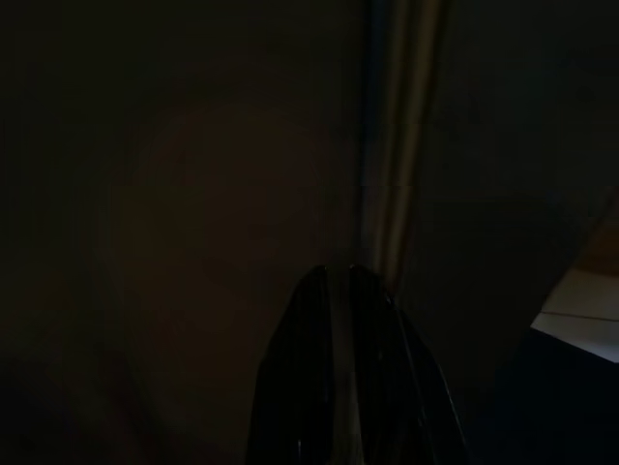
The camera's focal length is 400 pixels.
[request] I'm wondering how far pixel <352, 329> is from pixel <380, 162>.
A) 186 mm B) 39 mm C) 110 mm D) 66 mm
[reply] B
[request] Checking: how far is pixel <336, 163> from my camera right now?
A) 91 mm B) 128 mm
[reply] A
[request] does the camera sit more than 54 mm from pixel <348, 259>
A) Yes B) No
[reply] A
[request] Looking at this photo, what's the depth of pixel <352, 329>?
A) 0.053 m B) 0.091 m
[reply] B
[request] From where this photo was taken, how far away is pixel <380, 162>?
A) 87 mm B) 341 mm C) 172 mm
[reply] A
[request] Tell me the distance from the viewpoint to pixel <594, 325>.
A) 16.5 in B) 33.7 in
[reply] B
